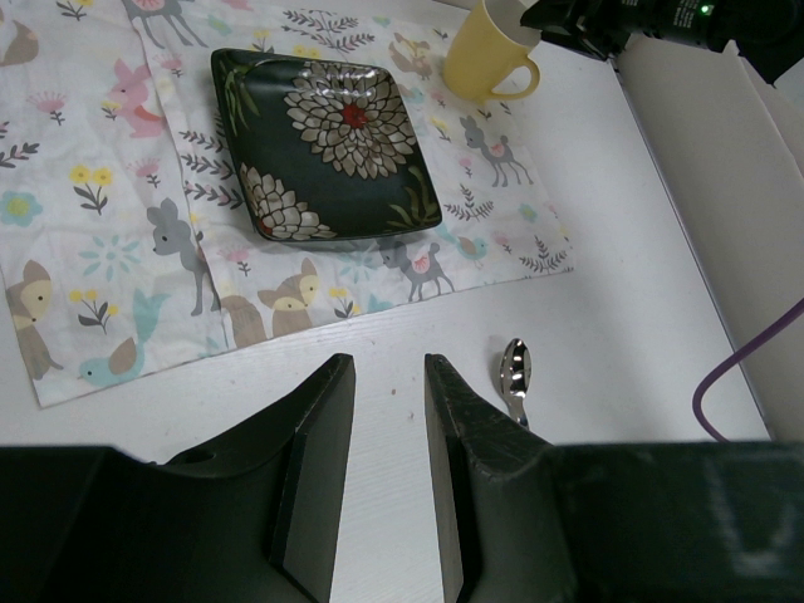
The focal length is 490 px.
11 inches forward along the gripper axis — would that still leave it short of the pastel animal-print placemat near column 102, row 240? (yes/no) no
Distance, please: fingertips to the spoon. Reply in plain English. It's 13.6 inches.
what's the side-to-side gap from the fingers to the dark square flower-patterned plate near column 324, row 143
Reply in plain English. For the dark square flower-patterned plate: 2.8 inches left.
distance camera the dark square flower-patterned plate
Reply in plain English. 18.5 inches, roughly.
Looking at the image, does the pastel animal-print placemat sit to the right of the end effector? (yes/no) no
